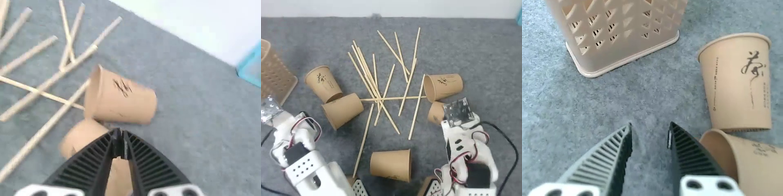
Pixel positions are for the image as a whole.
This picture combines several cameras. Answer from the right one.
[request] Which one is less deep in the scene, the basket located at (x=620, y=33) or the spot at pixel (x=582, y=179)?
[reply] The spot at pixel (x=582, y=179)
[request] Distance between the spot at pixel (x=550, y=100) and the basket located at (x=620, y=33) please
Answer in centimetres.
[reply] Approx. 11.0 centimetres
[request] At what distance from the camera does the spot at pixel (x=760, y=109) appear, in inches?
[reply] Approx. 6.5 inches
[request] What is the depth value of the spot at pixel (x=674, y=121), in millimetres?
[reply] Approx. 210 millimetres
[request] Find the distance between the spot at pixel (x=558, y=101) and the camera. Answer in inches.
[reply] Approx. 8.2 inches
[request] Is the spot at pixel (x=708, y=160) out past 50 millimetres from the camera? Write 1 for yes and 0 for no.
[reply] 1
